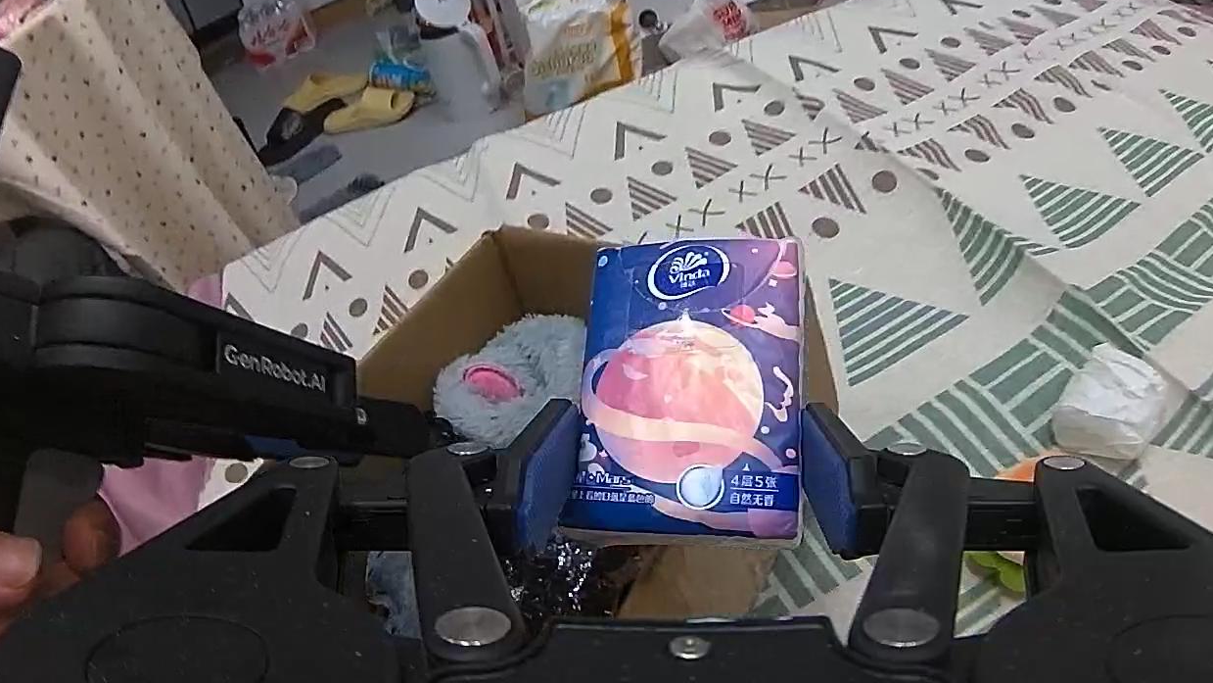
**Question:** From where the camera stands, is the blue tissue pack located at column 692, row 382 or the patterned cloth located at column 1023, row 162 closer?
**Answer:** blue tissue pack

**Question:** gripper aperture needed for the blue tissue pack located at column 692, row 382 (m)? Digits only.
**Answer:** 0.043

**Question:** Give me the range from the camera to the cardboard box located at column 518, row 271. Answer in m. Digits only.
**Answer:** 0.329

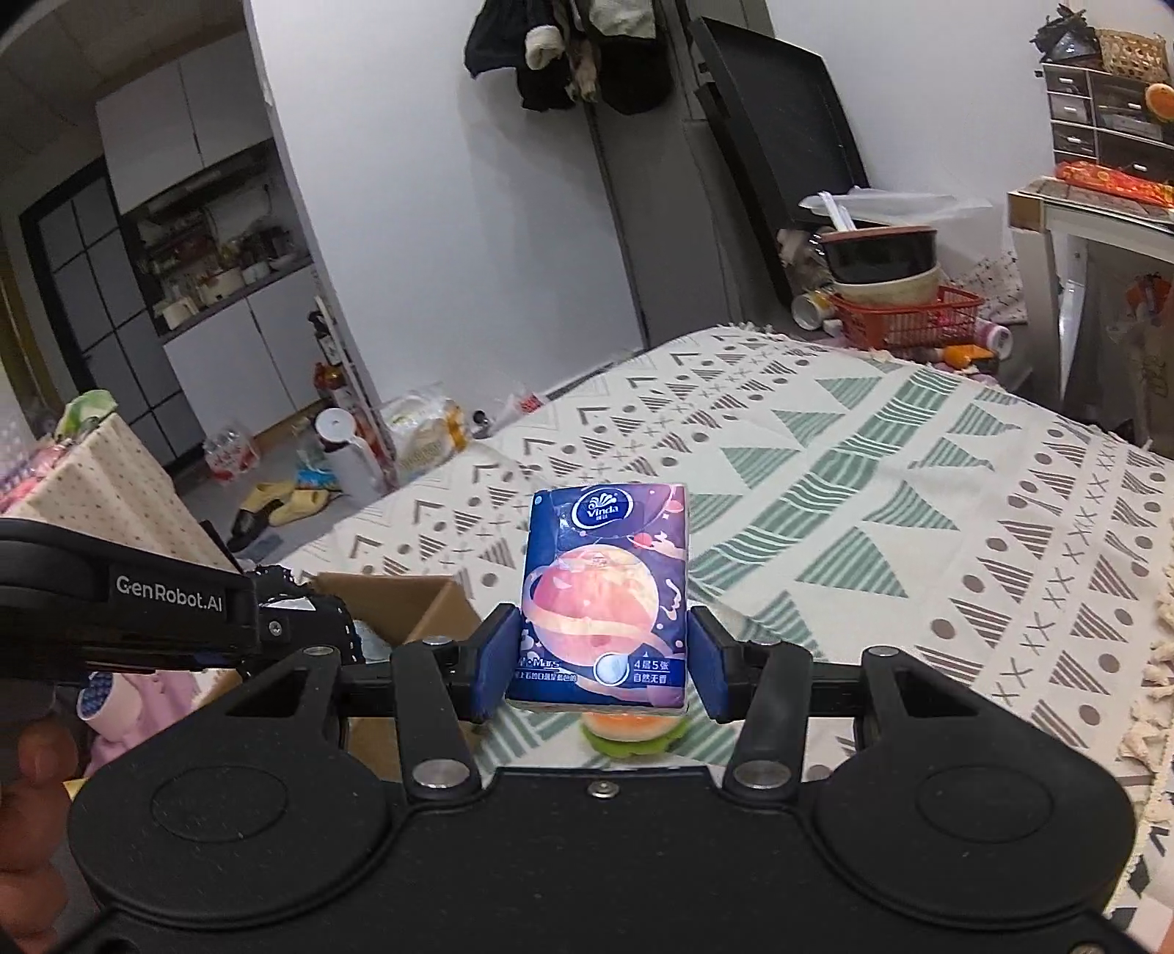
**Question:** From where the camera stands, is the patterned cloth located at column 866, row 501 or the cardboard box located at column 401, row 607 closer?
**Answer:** cardboard box

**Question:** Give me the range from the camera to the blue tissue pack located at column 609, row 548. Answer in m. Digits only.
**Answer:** 0.146

